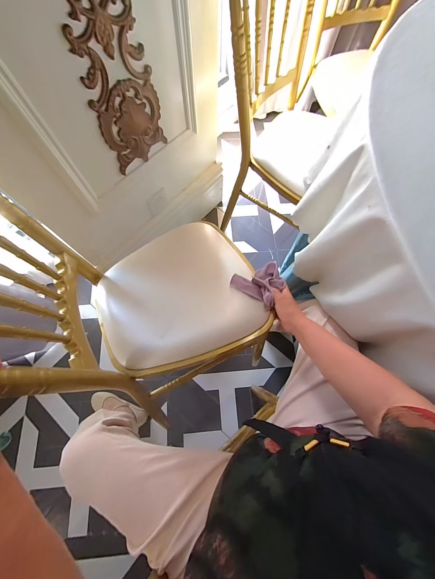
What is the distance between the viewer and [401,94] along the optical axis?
443 mm

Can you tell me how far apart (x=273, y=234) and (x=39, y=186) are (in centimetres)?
97.0

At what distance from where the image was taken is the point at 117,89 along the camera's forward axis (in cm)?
52.3

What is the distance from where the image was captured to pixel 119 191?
0.716m

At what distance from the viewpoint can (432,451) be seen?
19.8cm

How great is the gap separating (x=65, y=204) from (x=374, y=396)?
0.795 m

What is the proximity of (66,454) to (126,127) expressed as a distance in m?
0.769

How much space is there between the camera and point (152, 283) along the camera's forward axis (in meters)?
0.556

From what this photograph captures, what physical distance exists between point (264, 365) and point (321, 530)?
2.651 ft

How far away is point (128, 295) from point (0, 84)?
16.65 inches

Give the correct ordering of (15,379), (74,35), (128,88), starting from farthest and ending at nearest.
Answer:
1. (128,88)
2. (74,35)
3. (15,379)

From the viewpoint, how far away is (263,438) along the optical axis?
38.8 centimetres

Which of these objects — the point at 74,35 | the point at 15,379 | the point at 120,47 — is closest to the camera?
the point at 15,379

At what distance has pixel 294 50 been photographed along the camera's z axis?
732mm

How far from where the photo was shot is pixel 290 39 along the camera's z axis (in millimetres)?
700

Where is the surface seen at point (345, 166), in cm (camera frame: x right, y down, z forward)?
(26.1, -25.1, 46.3)

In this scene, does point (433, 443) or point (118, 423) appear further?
point (118, 423)

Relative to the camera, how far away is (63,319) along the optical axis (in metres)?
0.438

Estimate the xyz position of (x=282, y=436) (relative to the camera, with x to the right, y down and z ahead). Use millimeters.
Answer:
(109, 247, 382)

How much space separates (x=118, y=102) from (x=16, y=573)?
2.543 ft

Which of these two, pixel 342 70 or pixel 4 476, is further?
pixel 342 70

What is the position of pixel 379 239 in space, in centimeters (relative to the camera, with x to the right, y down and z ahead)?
(26.3, -8.1, 37.0)

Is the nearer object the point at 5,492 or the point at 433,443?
the point at 433,443
